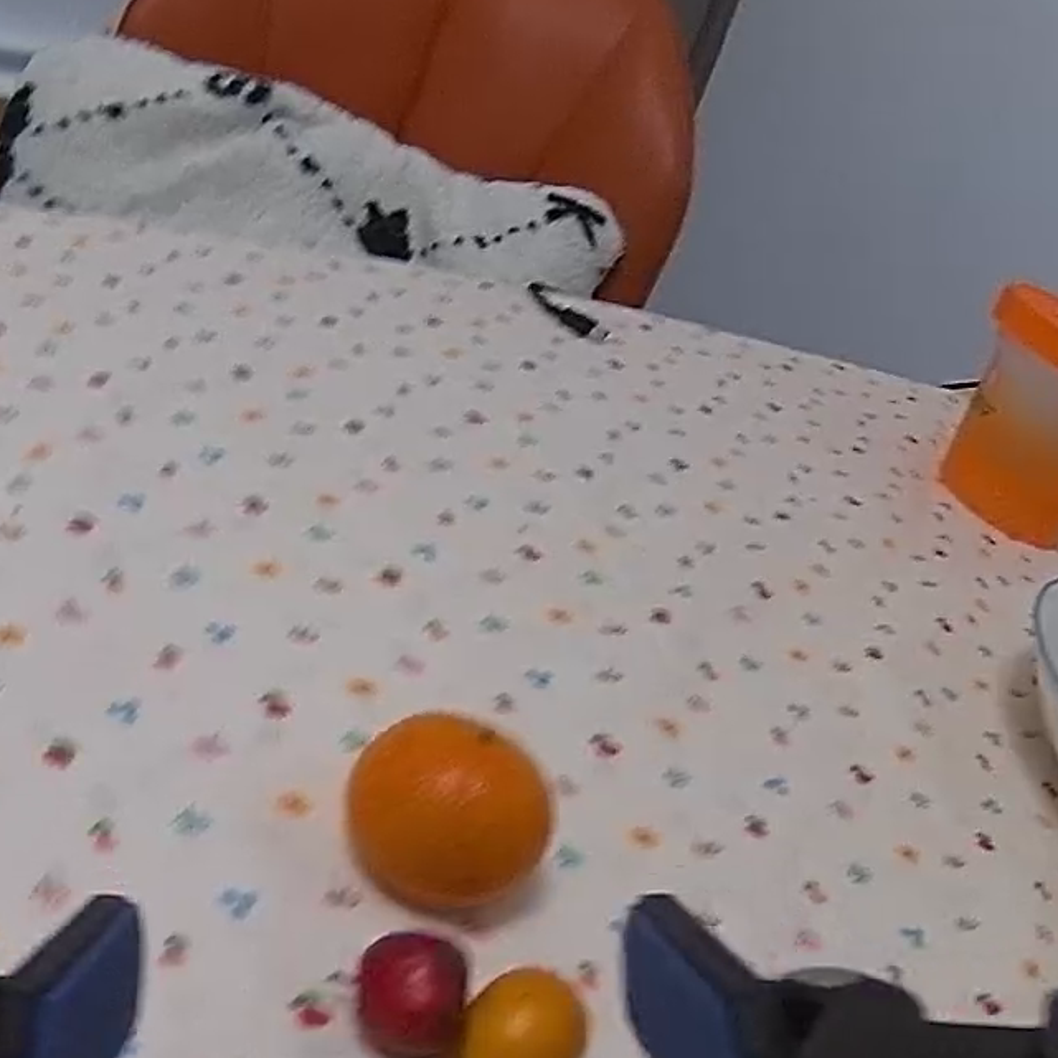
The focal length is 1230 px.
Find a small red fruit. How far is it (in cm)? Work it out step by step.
Position in the image: (410, 994)
Endpoints: (355, 1001), (466, 1001)
Apparent size = 466 − 355 = 111 px
True size ≈ 2.0 cm
Distance = focal length × true size / apparent size = 1230 × 2.0 / 111 = 22.2 cm
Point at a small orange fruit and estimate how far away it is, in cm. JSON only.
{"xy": [522, 1030], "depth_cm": 21.3}
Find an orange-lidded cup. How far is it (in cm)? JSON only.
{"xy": [1048, 458], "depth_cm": 52.5}
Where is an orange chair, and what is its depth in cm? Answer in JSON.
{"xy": [436, 20], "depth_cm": 93.4}
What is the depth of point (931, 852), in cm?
32.4
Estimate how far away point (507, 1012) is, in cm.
21.6
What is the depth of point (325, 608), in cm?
33.1
